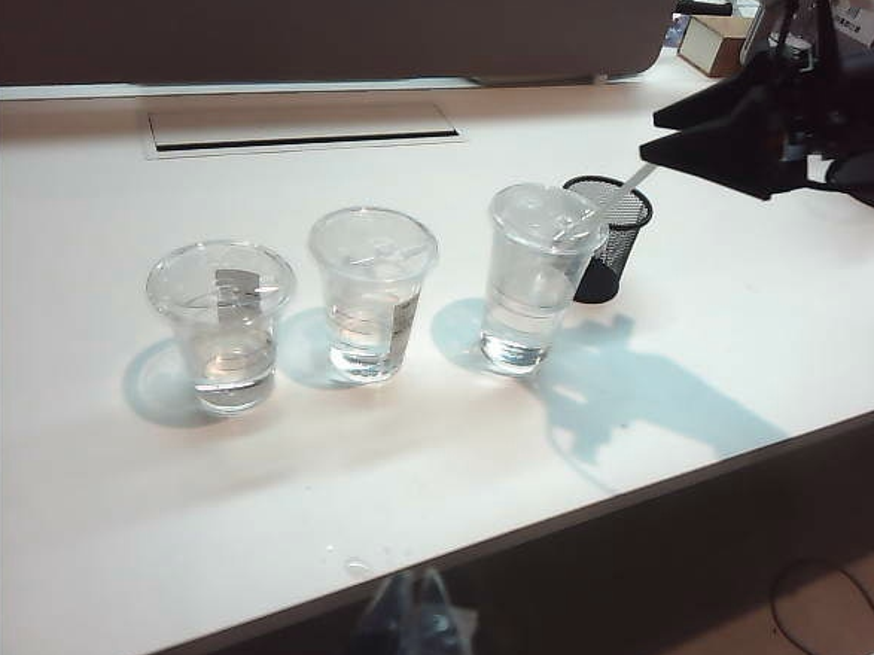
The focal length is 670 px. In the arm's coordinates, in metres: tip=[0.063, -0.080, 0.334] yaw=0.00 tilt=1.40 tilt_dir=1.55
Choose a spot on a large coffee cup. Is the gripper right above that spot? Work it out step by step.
Large coffee cup: pixel (536, 277)
Going straight down, the gripper lands: below the picture
Gap right in the picture ≈ 0.075 m
Gap up in the picture ≈ 0.386 m
Picture right, in the arm's axes = (cos(yaw), sin(yaw)) = (cos(0.00), sin(0.00)) = (1.000, 0.000)
Picture up, in the arm's axes = (-sin(yaw), cos(yaw)) = (0.000, 1.000)
Move = gap right × picture right + gap up × picture up = 0.075 × (1.000, 0.000) + 0.386 × (0.000, 1.000) = (0.075, 0.386) m
New position = tip + move = (0.063, -0.080) + (0.075, 0.386) = (0.138, 0.306) m
Distance to move = √(0.075² + 0.386²) = 0.393 m
Lined up (within 0.02 m)? 0.393 ≥ 0.02, so no
